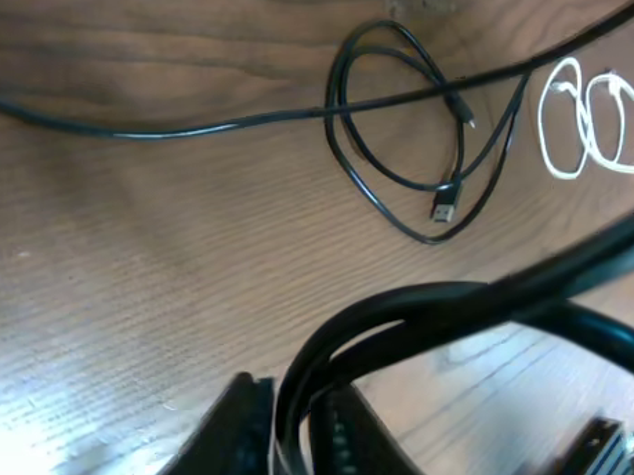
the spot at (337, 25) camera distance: 29 centimetres.
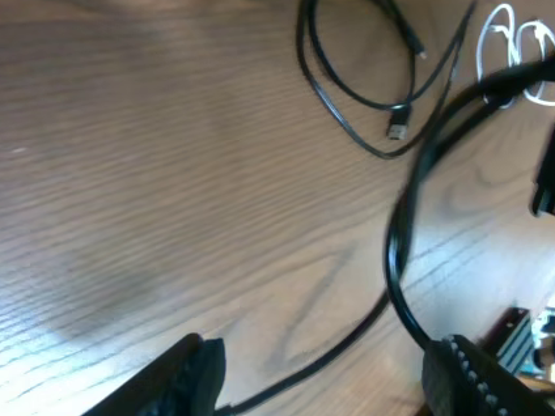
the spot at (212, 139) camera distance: 26 centimetres.
